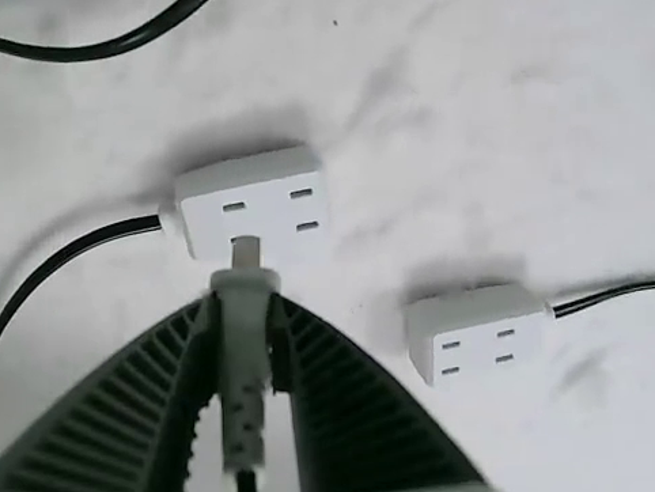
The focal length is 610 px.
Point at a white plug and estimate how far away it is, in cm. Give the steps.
Position in the image: (472, 333)
Edge pixels: (470, 291), (490, 374)
Span in pixels = √((490 - 470)² + (374 - 291)²) = 85 px
Real span ≈ 3.2 cm
Distance = focal length · real span / span in pixels = 610 · 3.2 / 85 = 23.0 cm
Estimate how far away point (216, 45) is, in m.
0.191
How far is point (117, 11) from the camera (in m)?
0.185
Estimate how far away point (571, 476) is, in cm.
29.8
